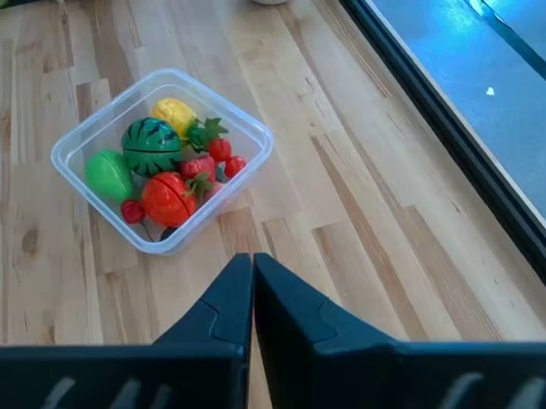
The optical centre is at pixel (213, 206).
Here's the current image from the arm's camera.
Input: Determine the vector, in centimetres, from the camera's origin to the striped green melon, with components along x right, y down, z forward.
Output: (-6.6, -6.3, 36.5)
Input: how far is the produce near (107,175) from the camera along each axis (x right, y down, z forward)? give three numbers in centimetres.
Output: (-11.1, -3.1, 37.4)
